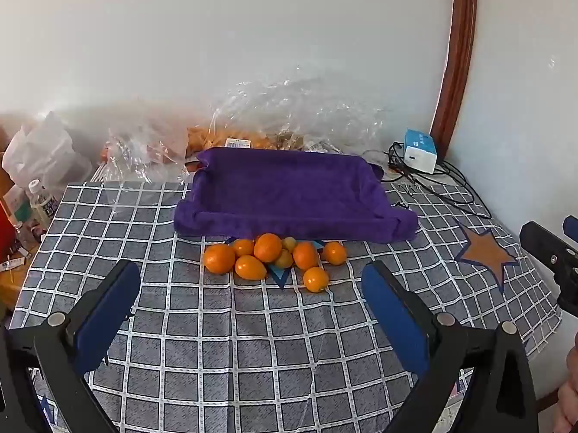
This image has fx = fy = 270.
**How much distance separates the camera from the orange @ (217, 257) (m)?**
around 0.332 m

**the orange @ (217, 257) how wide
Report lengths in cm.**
around 4.3 cm

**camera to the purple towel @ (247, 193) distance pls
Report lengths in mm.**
around 484 mm

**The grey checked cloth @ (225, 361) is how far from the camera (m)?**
around 0.242 m

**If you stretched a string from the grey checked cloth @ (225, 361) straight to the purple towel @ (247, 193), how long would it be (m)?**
around 0.300 m

